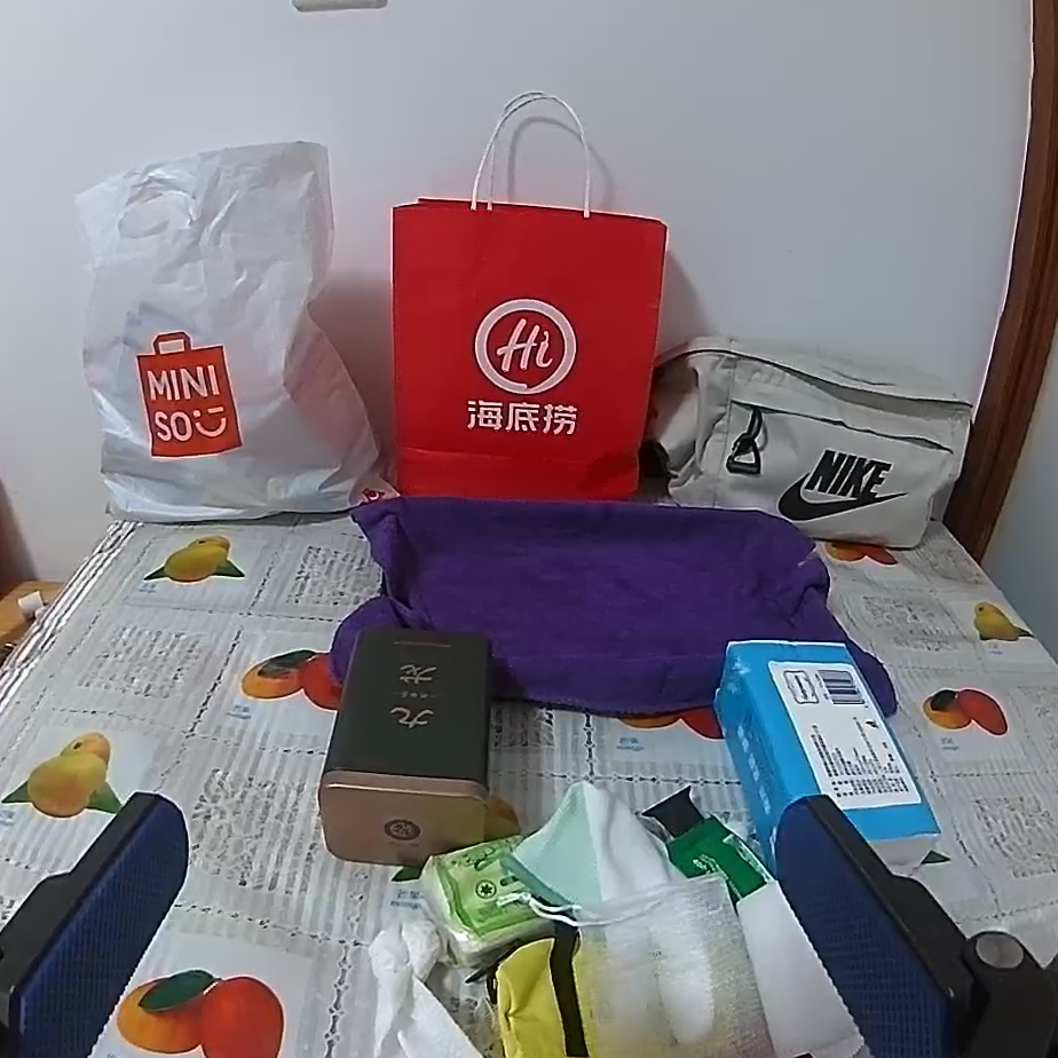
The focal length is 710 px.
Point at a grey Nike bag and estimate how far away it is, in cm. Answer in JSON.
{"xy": [813, 459], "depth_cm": 59.9}
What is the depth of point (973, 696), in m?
0.465
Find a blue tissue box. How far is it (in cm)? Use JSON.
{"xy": [819, 745], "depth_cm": 34.6}
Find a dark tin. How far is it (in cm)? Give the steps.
Pixel: (410, 723)
Opposite edges: (328, 750), (489, 750)
Apparent size = 489 − 328 = 161 px
Physical size ≈ 7.8 cm
Depth = focal length × physical size / apparent size = 710 × 7.8 / 161 = 34.4 cm
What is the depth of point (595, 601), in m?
0.535
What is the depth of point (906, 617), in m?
0.554
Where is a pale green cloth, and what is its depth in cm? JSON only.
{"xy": [584, 846], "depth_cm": 29.7}
